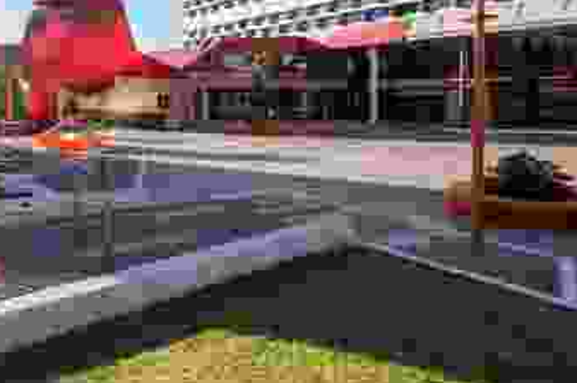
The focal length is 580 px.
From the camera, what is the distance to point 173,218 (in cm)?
1270

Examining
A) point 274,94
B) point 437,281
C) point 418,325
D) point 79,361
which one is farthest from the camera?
point 274,94

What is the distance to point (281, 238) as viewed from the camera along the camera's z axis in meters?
9.11

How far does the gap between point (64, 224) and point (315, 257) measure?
553cm

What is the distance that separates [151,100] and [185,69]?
4213mm

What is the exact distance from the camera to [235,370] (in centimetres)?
506

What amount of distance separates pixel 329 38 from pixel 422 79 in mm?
9155

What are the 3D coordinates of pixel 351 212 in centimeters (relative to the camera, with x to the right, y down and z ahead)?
(140, 46, 1379)

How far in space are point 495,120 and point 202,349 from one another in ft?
160

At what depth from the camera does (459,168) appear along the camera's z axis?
23.2 metres

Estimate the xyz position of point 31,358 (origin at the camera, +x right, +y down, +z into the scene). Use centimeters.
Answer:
(-243, 157, 532)

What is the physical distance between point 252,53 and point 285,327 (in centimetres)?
4527

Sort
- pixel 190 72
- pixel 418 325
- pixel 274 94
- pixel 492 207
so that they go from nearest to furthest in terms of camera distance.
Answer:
pixel 418 325 → pixel 492 207 → pixel 190 72 → pixel 274 94

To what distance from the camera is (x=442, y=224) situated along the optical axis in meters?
12.8

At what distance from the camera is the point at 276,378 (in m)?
4.87

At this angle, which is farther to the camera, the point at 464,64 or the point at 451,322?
the point at 464,64

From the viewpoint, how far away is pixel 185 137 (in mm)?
39573

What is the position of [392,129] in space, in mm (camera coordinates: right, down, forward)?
(8255, -5214, 48267)

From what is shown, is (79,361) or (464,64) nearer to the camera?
(79,361)

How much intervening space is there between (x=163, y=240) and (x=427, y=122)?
47.1 m

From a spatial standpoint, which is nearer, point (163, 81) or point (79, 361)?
point (79, 361)

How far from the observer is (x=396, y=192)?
1702 centimetres

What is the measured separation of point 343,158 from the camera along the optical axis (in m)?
26.3
